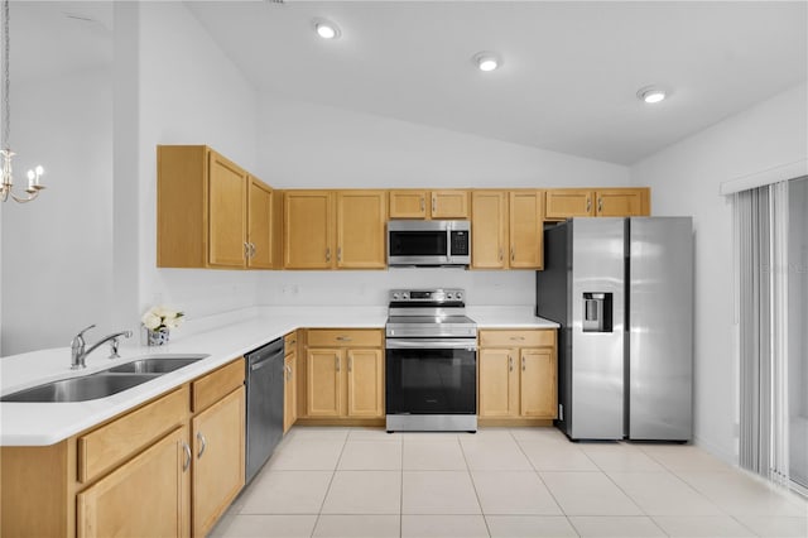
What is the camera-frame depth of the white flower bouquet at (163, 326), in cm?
230.1
